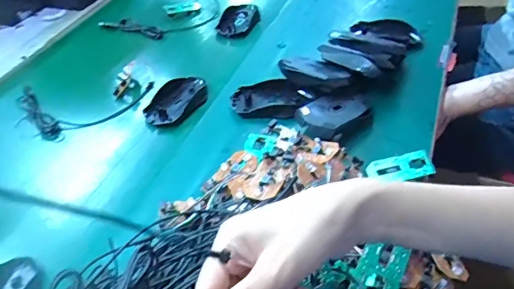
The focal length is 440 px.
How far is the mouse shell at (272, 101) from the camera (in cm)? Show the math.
Edge pixels: (230, 98), (314, 98)
Real size ≈ 11.8 cm
Size in pixels = 314 - 230 = 84 px
Distance = focal length * real size / size in pixels = 440 * 11.8 / 84 = 61.8 cm
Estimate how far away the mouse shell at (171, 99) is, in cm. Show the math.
Edge pixels: (148, 124), (202, 78)
Real size ≈ 10.5 cm
Size in pixels = sqrt((202 - 148)^2 + (124 - 78)^2) = 71 px
Distance = focal length * real size / size in pixels = 440 * 10.5 / 71 = 65.1 cm
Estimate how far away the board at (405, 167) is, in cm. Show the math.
Edge pixels: (367, 176), (431, 161)
Real size ≈ 7.5 cm
Size in pixels = sqrt((431 - 367)^2 + (176 - 161)^2) = 66 px
Distance = focal length * real size / size in pixels = 440 * 7.5 / 66 = 50.0 cm
